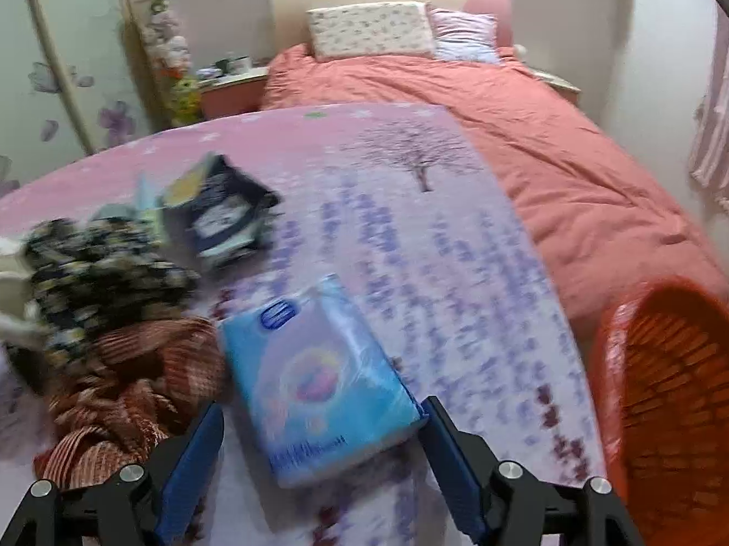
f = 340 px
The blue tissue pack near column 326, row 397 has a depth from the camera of 10.7 centimetres.
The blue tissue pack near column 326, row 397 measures 4.9 centimetres across.
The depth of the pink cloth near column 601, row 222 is 53.9 centimetres.
